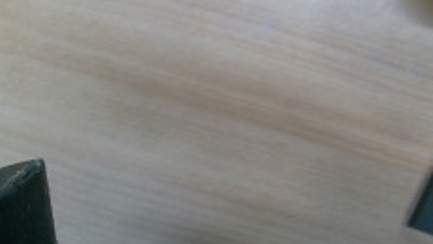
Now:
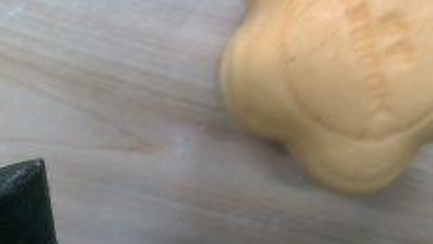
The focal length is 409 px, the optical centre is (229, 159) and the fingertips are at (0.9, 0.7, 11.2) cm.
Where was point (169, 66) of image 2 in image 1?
out of view
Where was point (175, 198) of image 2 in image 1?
[305, 35]
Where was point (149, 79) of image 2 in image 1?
out of view
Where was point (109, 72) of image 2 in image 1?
out of view
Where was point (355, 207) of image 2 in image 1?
out of view
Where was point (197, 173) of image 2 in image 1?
[334, 7]
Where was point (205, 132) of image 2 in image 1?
out of view
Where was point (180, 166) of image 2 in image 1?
out of view
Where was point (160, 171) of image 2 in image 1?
[293, 4]
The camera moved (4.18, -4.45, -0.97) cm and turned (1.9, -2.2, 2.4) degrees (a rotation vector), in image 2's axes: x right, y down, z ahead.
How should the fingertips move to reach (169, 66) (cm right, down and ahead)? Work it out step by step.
Same point in image 1: out of view, so can't triangulate
Estimated depth ≈ 11.9 cm
Right of the camera = (x - centre x) × depth / focal length = (169 - 229) × 11.9 / 409 = -1.7 cm
Down from the camera = (y - centre y) × depth / focal length = (66 - 159) × 11.9 / 409 = -2.7 cm
From the fingertips = (right, down, depth) - fingertips = (-1.7, -2.7, 11.9) - (0.9, 0.7, 11.2) = (-2.6, -3.4, 0.7) cm
Is that point where the fingertips would close? no
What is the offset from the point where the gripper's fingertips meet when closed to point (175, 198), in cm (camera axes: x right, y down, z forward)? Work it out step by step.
Same point in image 1: (305, 35)
Lens distortion: small
With the camera's turn undone = (305, 35) rotated by (-1.9, 2.2, -2.4) degrees = (316, 45)
Parallax in y = 45 - 198 = -153 px
Pixels from centre = 45 - 159 = -114 px
Depth = (focal length × move down - pixels from centre × move ahead) / parallax = (409 × (-4.45) - (-114) × (-0.97)) / (-153) = (-1820.05 - 110.58) / (-153) = -1930.63 / (-153) = 12.6 cm
Right of the camera = (x - centre x) × depth / focal length = (175 - 229) × 12.6 / 409 = -1.7 cm
Down from the camera = (y - centre y) × depth / focal length = (198 - 159) × 12.6 / 409 = 1.2 cm
From the fingertips = (right, down, depth) - fingertips = (-1.7, 1.2, 12.6) - (0.9, 0.7, 11.2) = (-2.6, 0.5, 1.4) cm
Is that point where the fingertips would close? maybe
